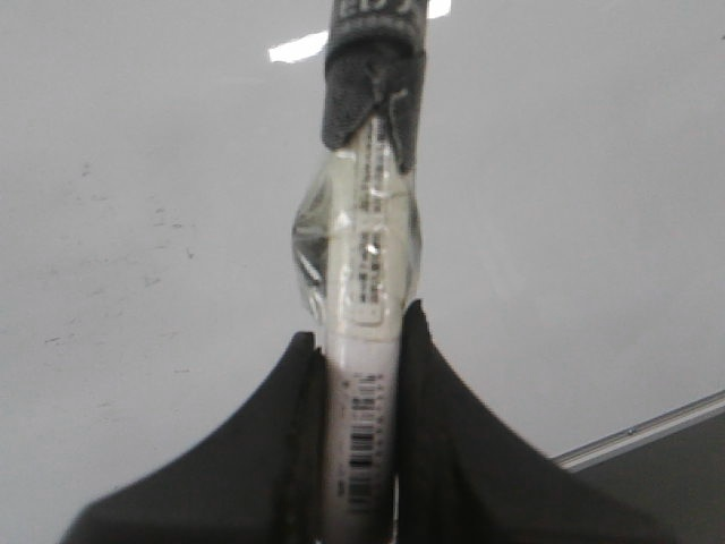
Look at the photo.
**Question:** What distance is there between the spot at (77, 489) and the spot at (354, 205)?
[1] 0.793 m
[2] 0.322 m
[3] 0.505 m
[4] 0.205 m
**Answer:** 2

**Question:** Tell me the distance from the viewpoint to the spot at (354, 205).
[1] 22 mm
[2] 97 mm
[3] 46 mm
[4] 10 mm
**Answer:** 2

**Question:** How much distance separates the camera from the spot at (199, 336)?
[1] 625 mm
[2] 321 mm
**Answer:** 2

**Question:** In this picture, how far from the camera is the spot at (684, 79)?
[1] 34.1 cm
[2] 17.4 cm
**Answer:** 1

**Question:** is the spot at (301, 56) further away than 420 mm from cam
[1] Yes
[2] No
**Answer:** 2

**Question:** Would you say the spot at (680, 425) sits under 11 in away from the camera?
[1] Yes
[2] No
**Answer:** 2

